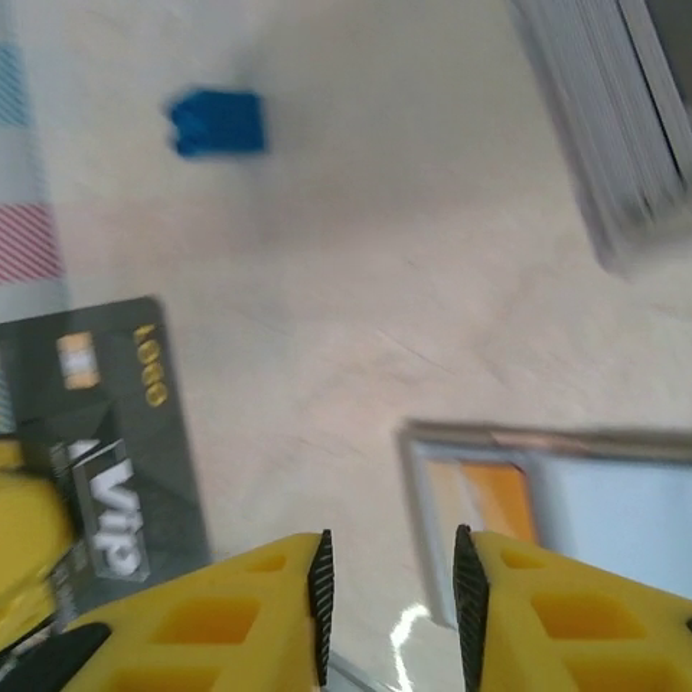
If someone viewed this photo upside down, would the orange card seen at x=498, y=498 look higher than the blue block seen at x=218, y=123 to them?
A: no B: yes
B
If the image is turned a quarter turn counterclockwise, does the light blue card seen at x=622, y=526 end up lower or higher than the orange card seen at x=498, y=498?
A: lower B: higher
B
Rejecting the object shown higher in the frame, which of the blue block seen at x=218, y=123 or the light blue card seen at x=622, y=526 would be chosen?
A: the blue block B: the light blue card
B
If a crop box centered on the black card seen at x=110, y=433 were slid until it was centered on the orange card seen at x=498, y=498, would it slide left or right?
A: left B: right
B
